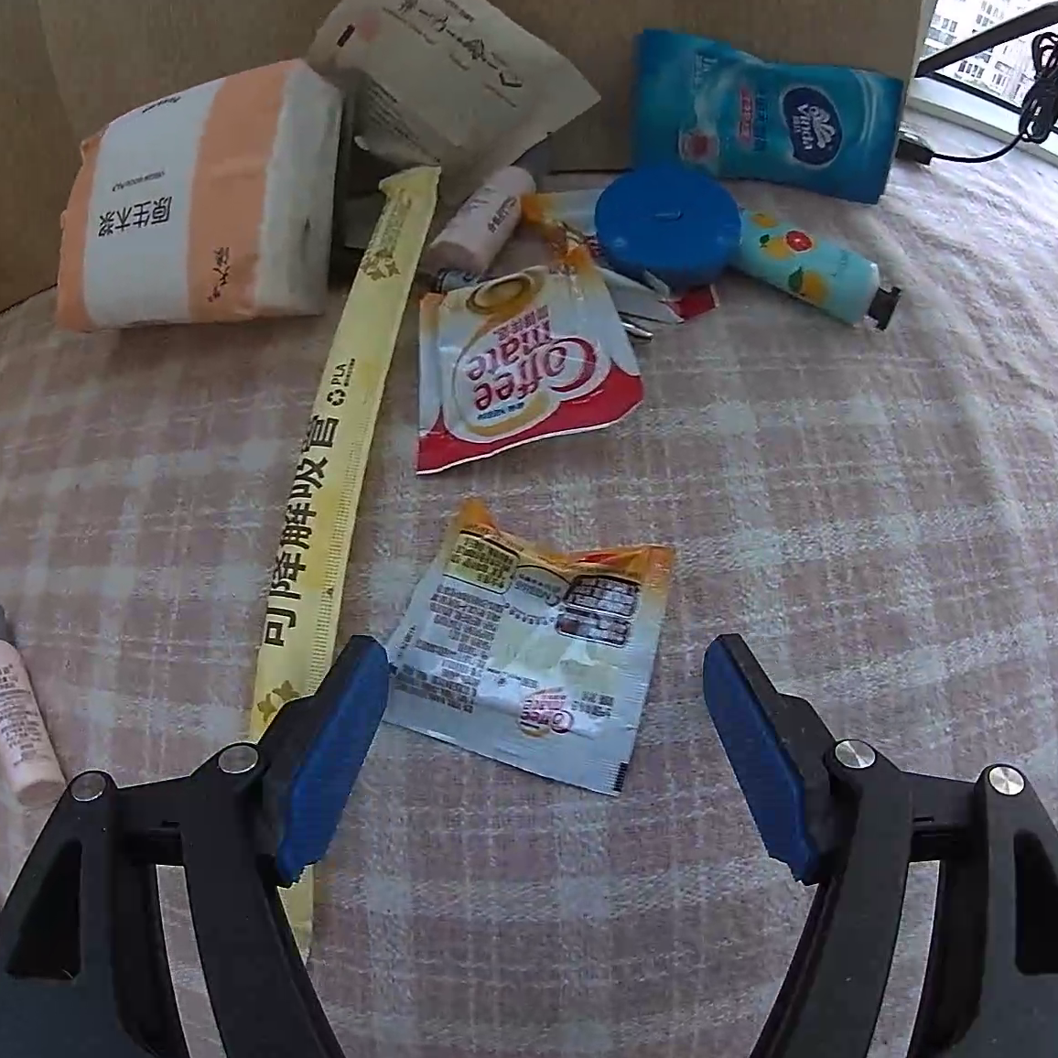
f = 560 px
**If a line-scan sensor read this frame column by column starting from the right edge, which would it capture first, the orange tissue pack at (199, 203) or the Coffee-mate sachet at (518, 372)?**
the Coffee-mate sachet

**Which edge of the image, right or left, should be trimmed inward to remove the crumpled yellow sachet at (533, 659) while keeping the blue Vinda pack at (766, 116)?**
left

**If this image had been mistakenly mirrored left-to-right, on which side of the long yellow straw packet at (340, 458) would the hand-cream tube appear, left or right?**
left

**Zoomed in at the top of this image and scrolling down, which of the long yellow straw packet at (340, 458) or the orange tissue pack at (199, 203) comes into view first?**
the orange tissue pack

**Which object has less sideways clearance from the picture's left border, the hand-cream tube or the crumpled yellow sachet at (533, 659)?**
the crumpled yellow sachet

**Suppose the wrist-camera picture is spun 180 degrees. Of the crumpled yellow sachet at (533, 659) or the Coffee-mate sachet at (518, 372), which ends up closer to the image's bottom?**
the Coffee-mate sachet

